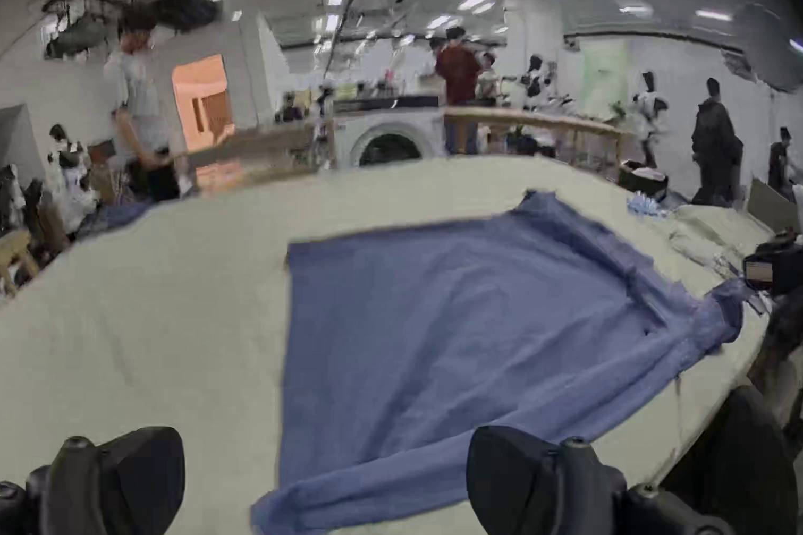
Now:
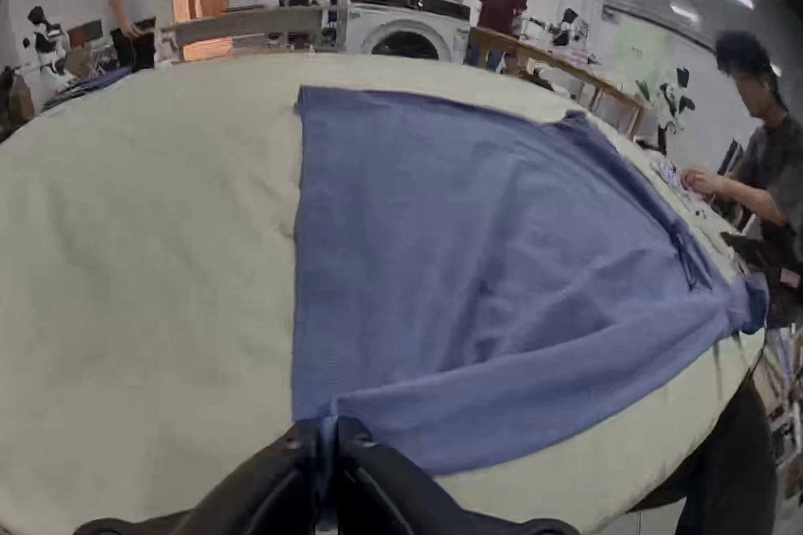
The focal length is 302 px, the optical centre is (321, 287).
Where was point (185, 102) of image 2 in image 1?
[200, 252]
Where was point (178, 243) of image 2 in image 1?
[206, 386]
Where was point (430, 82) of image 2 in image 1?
[399, 203]
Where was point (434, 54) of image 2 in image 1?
[416, 150]
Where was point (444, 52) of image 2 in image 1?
[424, 146]
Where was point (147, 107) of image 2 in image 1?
[170, 254]
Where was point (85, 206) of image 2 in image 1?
[136, 352]
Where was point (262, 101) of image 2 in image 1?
[259, 251]
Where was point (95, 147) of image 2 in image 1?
[133, 295]
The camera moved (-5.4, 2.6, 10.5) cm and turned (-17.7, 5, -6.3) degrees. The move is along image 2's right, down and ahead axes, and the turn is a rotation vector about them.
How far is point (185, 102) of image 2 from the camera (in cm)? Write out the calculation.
Same point in image 1: (200, 252)
Lens distortion: too large to triangulate
Estimated depth ≈ 38.2 cm
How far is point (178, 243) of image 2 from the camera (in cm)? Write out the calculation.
Same point in image 1: (206, 386)
Lens distortion: too large to triangulate
Estimated depth ≈ 18.3 cm
